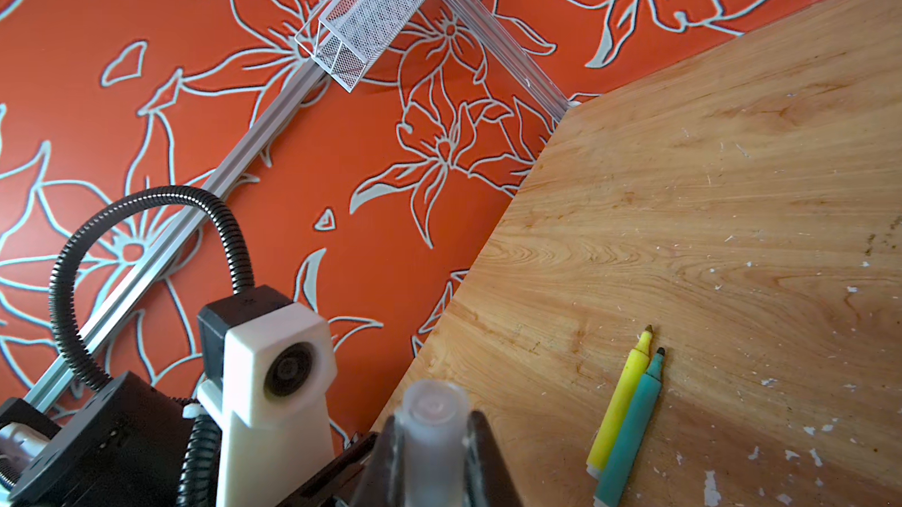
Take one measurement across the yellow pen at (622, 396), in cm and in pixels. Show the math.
Physical size ≈ 12.0 cm
Edge pixels: (589, 474), (651, 330)
Size in the image = √((651 − 589)² + (474 − 330)²) = 157 px
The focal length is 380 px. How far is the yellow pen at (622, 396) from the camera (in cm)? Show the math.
Distance = focal length × physical size ÷ size in the image = 380 × 12.0 ÷ 157 = 29.0 cm
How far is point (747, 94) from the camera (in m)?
0.42
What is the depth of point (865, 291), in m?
0.24
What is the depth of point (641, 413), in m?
0.29
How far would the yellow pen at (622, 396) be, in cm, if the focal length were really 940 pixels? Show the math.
Distance = focal length × physical size ÷ size in the image = 940 × 12.0 ÷ 157 = 71.8 cm
